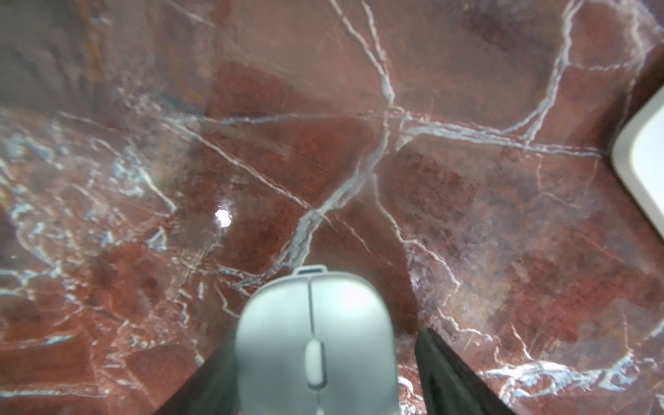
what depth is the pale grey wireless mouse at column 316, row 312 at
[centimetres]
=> 7.6 centimetres
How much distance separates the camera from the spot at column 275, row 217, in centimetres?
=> 8.4 centimetres
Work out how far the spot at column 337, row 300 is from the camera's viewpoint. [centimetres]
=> 7.7 centimetres
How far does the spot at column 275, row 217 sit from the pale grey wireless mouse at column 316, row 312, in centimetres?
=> 3.3 centimetres
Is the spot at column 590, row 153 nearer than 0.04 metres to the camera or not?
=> no
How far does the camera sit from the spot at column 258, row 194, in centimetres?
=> 8.1 centimetres
